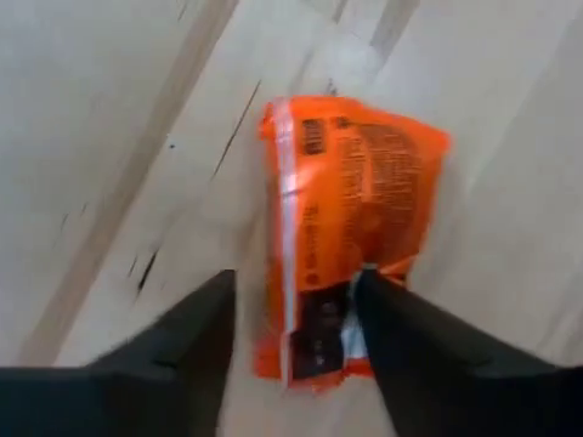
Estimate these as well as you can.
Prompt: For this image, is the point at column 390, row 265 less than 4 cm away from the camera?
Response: No

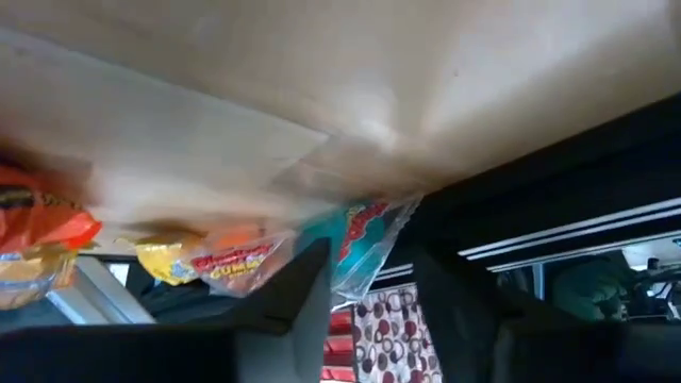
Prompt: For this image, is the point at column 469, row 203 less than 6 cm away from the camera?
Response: No

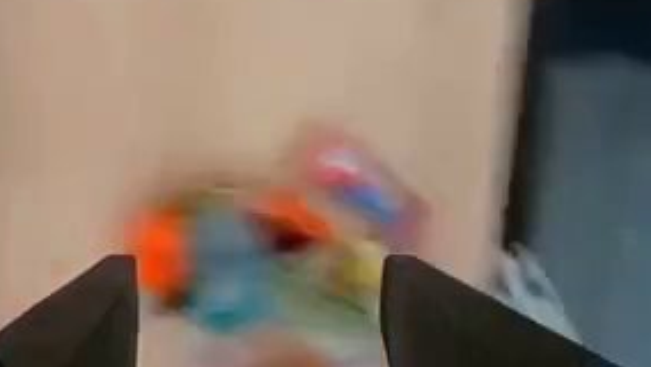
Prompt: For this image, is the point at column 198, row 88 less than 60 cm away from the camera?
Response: Yes

